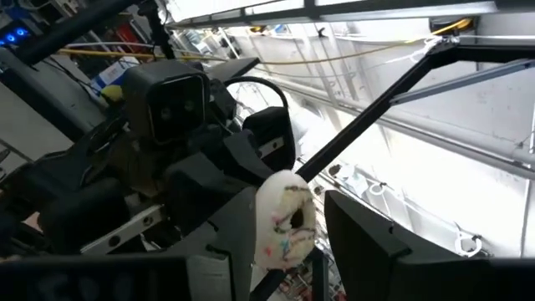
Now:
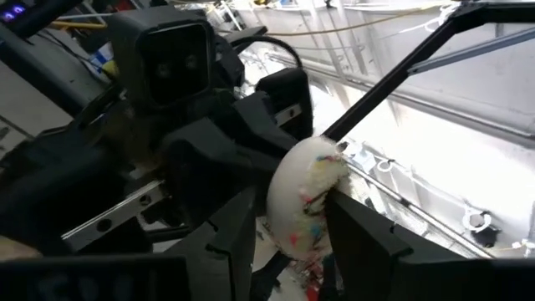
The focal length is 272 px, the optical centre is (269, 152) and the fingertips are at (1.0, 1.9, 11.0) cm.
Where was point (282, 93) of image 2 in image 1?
[266, 129]
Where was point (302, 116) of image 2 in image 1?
[284, 148]
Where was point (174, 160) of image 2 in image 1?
[172, 187]
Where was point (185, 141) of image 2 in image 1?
[183, 172]
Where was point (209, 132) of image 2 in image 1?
[202, 164]
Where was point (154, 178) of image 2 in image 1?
[155, 202]
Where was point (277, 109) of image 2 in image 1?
[262, 142]
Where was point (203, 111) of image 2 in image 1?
[194, 149]
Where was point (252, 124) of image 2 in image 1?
[238, 157]
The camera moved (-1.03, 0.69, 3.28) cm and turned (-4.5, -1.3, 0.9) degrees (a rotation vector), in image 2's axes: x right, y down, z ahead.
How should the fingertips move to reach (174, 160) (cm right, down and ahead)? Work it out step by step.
In image 1: (172, 187)
Lens distortion: small
Without the rotation = (172, 187) rotated by (4.5, 1.3, -0.9) degrees = (180, 167)
Parallax in y = 167 - 160 = 7 px, too small to triangulate
Depth by eye ≈ 13.2 cm
Right of the camera = (x - centre x) × depth / focal length = (174 - 269) × 13.2 / 272 = -4.6 cm
Down from the camera = (y - centre y) × depth / focal length = (160 - 152) × 13.2 / 272 = 0.4 cm
Offset = (right, down, depth) - fingertips = (-4.6, 0.4, 13.2) - (1.0, 1.9, 11.0) = (-5.6, -1.5, 2.2) cm
Would closing now pinch that exact spot? no
